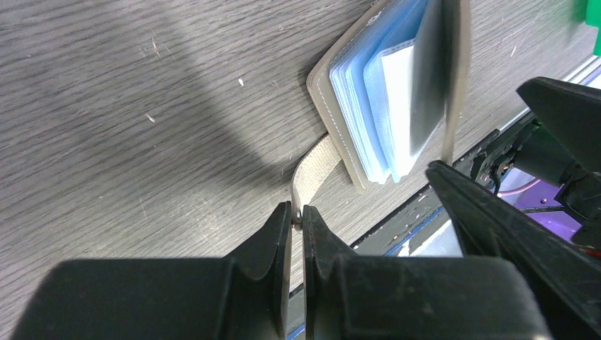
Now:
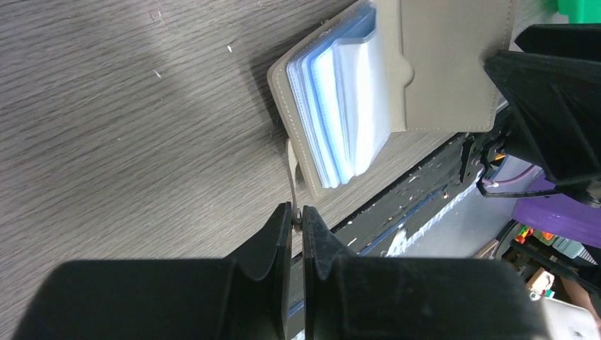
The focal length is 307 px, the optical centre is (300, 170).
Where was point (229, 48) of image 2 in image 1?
[240, 81]
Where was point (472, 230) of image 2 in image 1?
hidden
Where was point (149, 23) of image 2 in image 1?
[141, 58]
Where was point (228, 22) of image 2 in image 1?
[241, 51]
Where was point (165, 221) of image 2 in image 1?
hidden
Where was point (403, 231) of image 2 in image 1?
[407, 249]
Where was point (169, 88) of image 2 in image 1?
[164, 133]
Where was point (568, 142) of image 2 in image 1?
out of view
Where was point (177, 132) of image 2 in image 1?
[174, 182]
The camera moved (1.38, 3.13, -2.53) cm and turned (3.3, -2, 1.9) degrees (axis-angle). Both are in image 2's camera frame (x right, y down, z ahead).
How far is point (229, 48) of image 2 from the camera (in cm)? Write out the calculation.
Match in image 1: (240, 81)
Lens distortion: small
Corrected for the turn = (240, 81) rotated by (-3.3, 2, -1.9) degrees = (249, 102)
Shift in y = 102 − 48 = 54 px
Pixels from centre = 102 − 170 = -68 px
Depth = (focal length × move down − pixels from centre × move ahead) / shift = (307 × 3.13 − (-68) × (-2.53)) / 54 = (960.91 − 172.04) / 54 = 788.87 / 54 = 14.6 cm
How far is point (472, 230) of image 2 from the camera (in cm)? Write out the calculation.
Match in image 1: hidden, so can't triangulate
Depth ≈ 55.0 cm
